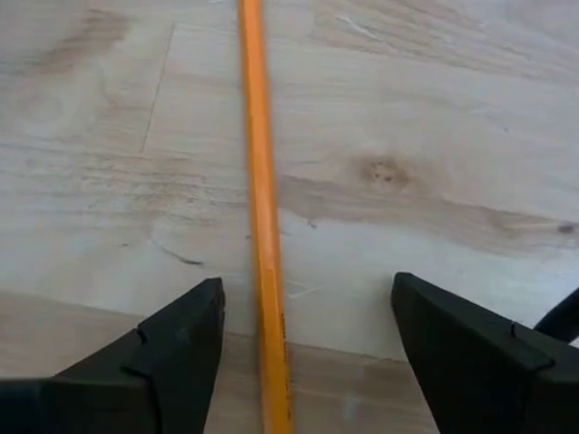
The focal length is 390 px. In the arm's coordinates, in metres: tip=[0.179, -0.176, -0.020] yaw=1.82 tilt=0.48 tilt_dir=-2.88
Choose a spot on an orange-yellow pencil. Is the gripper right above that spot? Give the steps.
Orange-yellow pencil: pixel (261, 206)
Where the gripper would land: (305, 288)
Offset right in the image ≈ -0.012 m
Offset up in the image ≈ 0.022 m
Image right, in the arm's axes = (cos(yaw), sin(yaw)) = (cos(1.82), sin(1.82)) = (-0.247, 0.969)
Image up, in the arm's axes = (-sin(yaw), cos(yaw)) = (-0.969, -0.247)
Move = offset right * image right + offset up * image up = -0.012 * (-0.247, 0.969) + 0.022 * (-0.969, -0.247) = (-0.018, -0.017) m
Target = tip + move = (0.179, -0.176) + (-0.018, -0.017) = (0.161, -0.193) m
Distance to move = sqrt((-0.018)^2 + (-0.017)^2) = 0.025 m
Lined up (within 0.02 m)? 0.025 >= 0.02, so no
